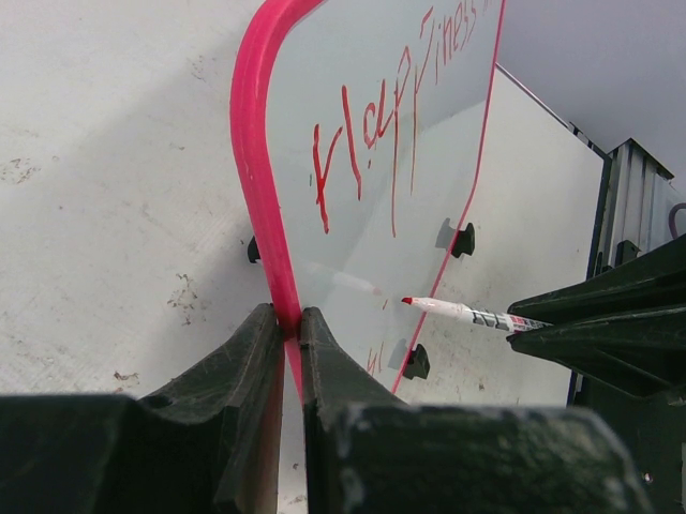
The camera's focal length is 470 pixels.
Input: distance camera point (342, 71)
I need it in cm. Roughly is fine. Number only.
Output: 13
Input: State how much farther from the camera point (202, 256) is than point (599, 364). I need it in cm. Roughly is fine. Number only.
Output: 6
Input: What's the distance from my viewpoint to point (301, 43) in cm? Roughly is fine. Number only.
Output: 11
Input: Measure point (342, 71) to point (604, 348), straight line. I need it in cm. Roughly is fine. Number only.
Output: 22
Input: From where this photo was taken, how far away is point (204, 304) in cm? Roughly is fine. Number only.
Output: 32
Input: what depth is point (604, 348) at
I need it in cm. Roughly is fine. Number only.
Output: 26
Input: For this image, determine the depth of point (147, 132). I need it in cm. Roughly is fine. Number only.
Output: 35
